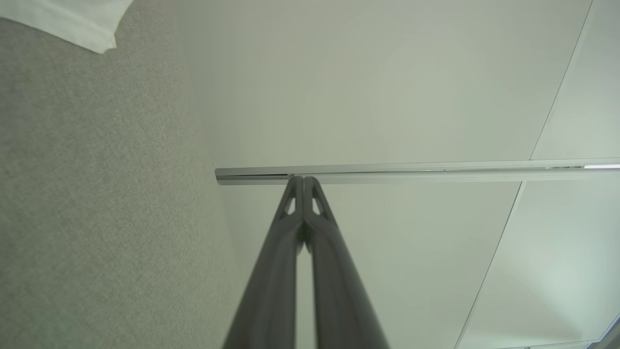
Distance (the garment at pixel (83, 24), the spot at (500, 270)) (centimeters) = 136.1
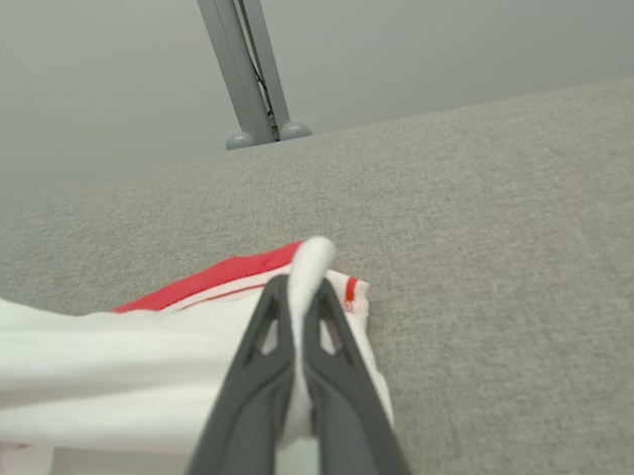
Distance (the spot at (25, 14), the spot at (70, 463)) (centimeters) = 58.4
